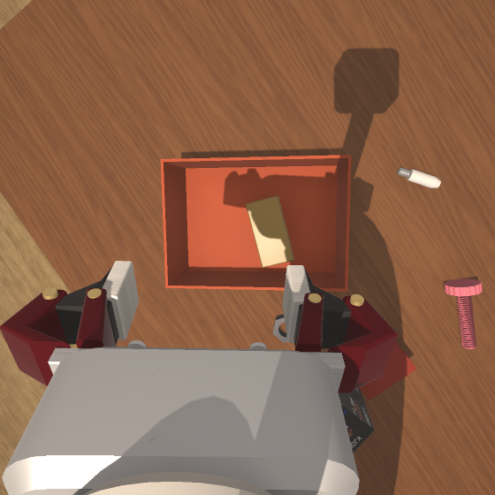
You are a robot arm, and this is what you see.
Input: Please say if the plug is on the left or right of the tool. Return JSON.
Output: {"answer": "right"}
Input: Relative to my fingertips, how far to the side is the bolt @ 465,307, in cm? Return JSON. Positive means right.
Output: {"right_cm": 28}
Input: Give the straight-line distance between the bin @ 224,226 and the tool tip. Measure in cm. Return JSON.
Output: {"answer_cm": 33}
